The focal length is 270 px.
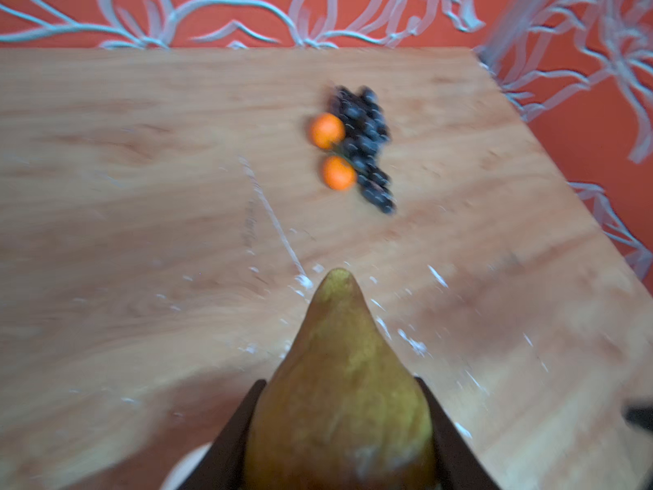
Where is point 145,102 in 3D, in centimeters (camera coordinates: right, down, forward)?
(-22.5, -16.7, 34.7)

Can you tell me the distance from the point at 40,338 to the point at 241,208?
199 millimetres

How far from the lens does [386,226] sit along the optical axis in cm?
36.7

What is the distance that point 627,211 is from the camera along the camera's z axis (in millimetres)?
498

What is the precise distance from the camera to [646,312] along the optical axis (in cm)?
42.5

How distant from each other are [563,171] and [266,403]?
0.752 m

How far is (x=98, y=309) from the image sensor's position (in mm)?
258

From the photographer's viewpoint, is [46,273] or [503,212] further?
[503,212]

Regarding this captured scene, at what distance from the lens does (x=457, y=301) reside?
350 millimetres

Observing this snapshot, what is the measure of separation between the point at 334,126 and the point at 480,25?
483 mm

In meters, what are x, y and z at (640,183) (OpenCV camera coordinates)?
(0.571, -0.103, 0.473)

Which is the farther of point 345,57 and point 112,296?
point 345,57

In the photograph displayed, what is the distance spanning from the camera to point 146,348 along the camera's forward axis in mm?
255

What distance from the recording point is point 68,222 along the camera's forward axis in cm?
27.7

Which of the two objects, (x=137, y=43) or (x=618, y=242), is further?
(x=618, y=242)

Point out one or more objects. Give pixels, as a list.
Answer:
- yellow-green pear [336, 323]

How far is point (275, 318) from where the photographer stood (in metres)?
0.290

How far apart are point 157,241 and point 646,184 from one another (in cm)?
77.4
